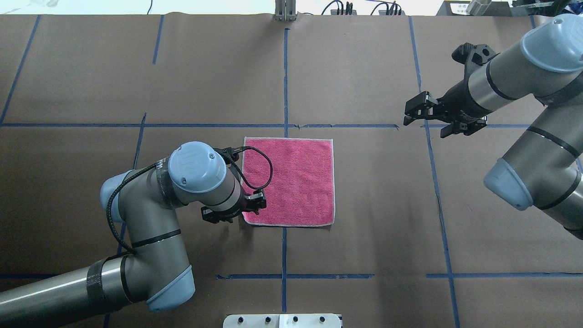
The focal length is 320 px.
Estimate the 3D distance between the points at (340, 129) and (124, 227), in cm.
61.7
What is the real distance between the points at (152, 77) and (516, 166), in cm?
92.1
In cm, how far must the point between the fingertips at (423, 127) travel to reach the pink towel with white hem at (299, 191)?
33.5
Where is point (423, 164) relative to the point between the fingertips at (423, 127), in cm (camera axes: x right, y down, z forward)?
6.2, 8.1, 15.4
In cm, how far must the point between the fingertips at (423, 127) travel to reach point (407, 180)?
18.9
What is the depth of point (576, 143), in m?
0.44
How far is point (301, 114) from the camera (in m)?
0.91
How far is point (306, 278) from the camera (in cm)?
75.8
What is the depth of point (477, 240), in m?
0.79
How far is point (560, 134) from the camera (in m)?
0.44
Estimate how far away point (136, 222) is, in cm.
48.2
